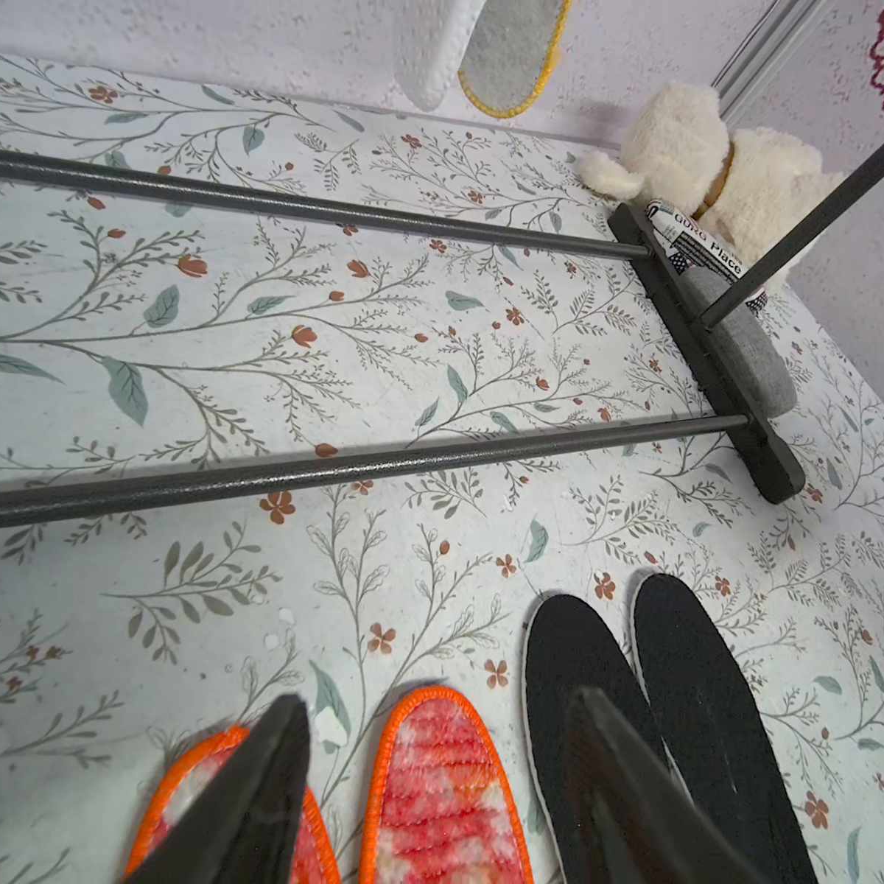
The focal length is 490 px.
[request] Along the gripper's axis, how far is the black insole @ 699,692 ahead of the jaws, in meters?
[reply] 0.13
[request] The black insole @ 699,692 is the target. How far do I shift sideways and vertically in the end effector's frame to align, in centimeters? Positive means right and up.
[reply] +14, -16
